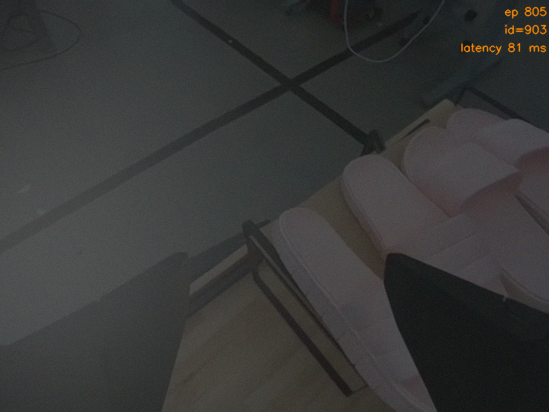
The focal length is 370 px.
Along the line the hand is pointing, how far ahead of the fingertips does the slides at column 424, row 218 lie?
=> 293 millimetres along the approach axis.
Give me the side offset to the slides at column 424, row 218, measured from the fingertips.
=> For the slides at column 424, row 218: 181 millimetres right.
